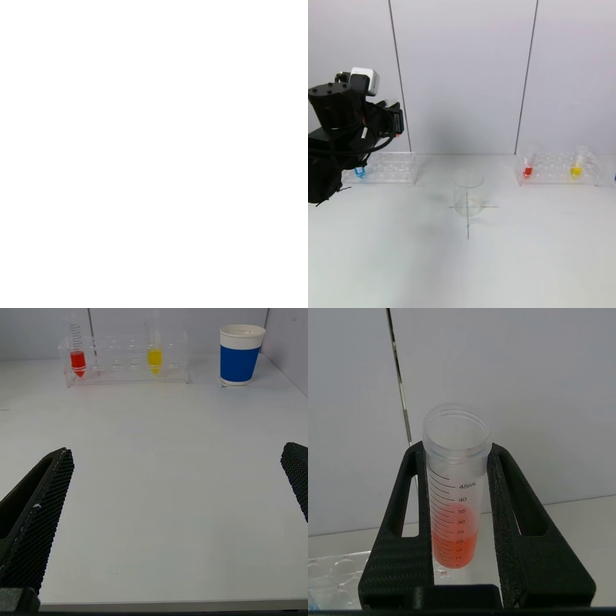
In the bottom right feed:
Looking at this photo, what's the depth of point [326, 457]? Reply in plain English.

Maybe 34.9 centimeters.

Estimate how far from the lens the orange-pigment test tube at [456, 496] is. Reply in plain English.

12.8 centimeters.

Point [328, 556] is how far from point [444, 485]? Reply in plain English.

About 36.6 centimeters apart.

